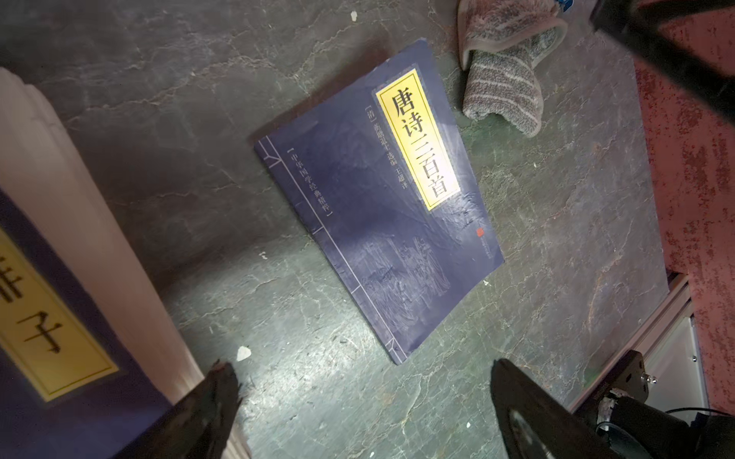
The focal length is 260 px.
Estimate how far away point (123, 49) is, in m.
0.14
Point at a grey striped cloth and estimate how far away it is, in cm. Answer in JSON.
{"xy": [503, 88], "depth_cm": 22.1}
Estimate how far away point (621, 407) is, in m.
0.31
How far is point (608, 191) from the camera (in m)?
0.35
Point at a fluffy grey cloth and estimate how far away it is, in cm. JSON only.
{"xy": [511, 32], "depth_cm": 21.1}
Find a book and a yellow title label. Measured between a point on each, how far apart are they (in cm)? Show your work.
Book: at (368, 163), depth: about 19.1 cm
Yellow title label: at (402, 98), depth: about 18.7 cm
Gap in the image plane: about 5.0 cm
Depth gap = 19.1 - 18.7 = 0.4 cm
Distance = sqrt(gap in the image plane^2 + depth gap^2) = sqrt(5.0^2 + 0.4^2) = 5.0 cm
